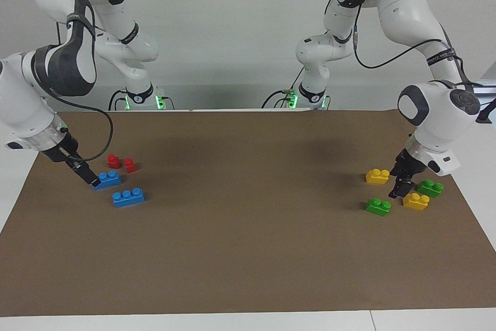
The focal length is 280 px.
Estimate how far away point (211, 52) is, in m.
1.70
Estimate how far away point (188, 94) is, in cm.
195.5
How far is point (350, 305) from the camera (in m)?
0.80
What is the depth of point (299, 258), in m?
0.88
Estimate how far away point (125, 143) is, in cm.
113.2
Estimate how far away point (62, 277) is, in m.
0.83
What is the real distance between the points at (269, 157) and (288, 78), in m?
0.98
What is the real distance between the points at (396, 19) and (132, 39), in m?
0.86
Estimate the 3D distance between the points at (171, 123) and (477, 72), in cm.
211.2
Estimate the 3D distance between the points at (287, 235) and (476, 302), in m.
0.56
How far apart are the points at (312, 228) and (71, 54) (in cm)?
81.9
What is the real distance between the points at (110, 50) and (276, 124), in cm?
72.5
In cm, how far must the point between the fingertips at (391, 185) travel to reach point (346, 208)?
15.9
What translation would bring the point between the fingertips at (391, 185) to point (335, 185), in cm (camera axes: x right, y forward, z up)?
-12.7, 13.5, -0.8
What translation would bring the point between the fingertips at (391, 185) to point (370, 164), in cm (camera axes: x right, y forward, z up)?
3.2, 19.3, 6.7
